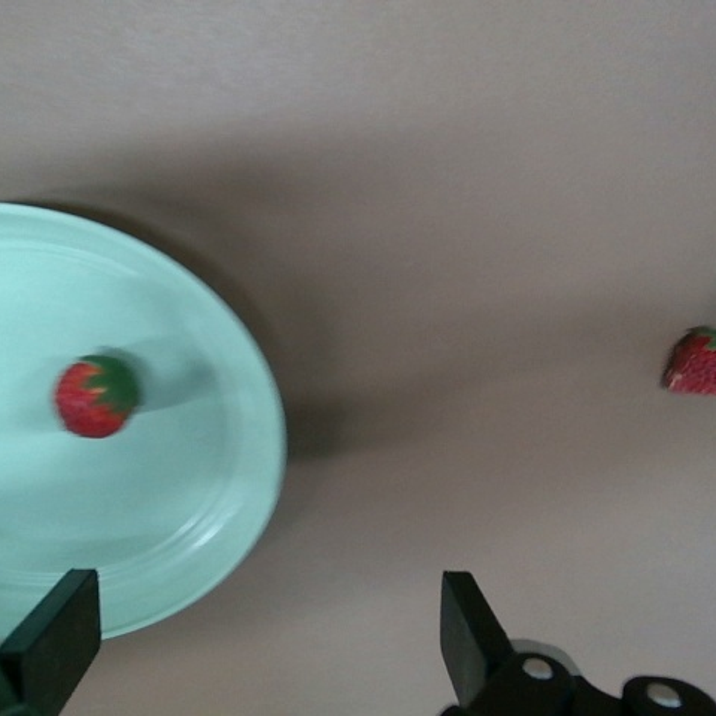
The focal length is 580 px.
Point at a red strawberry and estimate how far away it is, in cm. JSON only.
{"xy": [97, 391], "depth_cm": 21.5}
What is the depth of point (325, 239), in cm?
23.5
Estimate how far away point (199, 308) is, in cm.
22.0
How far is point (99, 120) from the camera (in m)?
0.204
